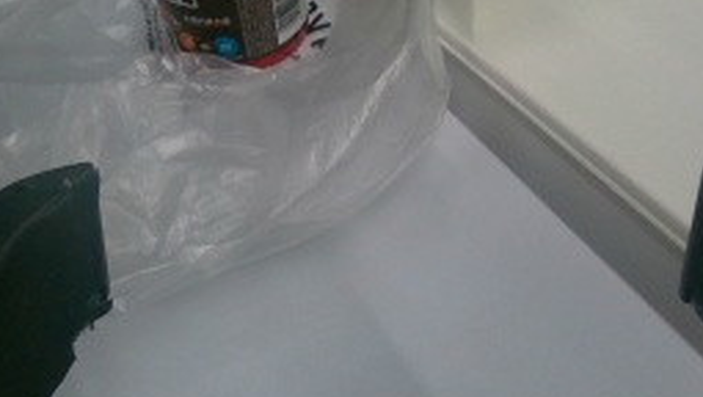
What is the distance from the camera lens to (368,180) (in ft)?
0.626

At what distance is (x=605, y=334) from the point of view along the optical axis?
183 mm

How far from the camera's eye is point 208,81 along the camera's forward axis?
0.748ft

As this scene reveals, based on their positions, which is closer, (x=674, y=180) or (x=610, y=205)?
(x=610, y=205)

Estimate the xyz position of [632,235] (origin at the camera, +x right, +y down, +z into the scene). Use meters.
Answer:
(0.085, 0.011, 0.184)

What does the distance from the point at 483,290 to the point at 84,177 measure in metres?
0.140

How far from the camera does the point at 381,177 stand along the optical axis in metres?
0.196

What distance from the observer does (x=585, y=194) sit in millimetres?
194

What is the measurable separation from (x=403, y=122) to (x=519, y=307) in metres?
0.067

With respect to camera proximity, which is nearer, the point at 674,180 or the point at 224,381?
the point at 224,381

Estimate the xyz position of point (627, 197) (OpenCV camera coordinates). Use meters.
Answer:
(0.083, -0.001, 0.181)

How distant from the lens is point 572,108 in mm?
235

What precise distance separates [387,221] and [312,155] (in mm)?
48

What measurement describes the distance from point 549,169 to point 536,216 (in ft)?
0.055

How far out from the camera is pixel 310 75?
0.210 m

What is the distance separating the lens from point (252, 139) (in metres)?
0.192

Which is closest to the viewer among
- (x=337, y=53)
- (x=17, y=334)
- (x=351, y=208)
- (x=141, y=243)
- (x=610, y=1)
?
(x=17, y=334)

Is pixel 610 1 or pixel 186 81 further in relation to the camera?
pixel 610 1

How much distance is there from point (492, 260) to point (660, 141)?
3.33 inches

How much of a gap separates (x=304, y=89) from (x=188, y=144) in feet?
0.139

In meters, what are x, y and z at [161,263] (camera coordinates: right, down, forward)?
(-0.052, 0.017, 0.164)

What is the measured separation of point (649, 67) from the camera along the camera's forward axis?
0.247 m

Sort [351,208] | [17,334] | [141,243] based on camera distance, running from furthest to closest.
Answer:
[351,208]
[141,243]
[17,334]
